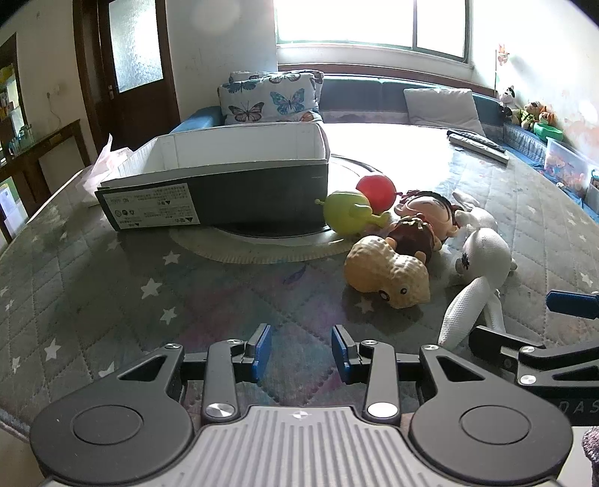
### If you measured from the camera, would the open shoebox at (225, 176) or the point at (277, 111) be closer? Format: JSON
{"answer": "open shoebox at (225, 176)"}

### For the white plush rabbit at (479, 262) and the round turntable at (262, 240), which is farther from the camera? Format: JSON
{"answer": "round turntable"}

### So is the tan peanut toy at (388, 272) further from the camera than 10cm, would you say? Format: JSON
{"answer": true}

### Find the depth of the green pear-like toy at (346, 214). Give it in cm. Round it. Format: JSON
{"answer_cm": 26}

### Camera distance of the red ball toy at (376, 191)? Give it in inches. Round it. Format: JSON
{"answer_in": 12}

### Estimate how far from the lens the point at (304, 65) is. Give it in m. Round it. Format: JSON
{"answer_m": 1.79}

